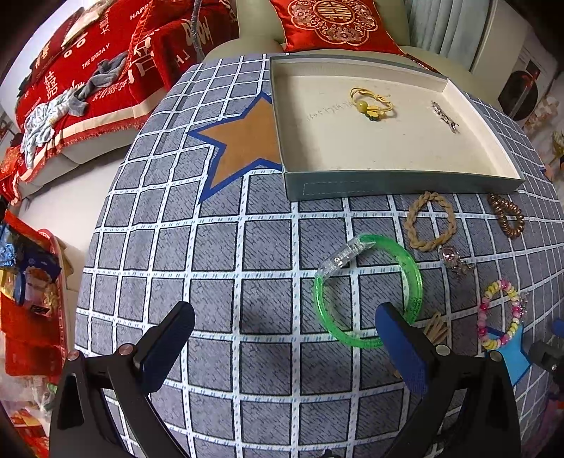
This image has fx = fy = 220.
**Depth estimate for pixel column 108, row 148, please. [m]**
0.79 m

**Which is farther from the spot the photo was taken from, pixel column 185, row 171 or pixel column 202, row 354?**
pixel column 185, row 171

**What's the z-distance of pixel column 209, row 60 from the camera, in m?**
0.28 m

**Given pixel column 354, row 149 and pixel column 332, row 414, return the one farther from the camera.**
pixel column 354, row 149

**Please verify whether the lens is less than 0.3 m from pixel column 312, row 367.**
yep

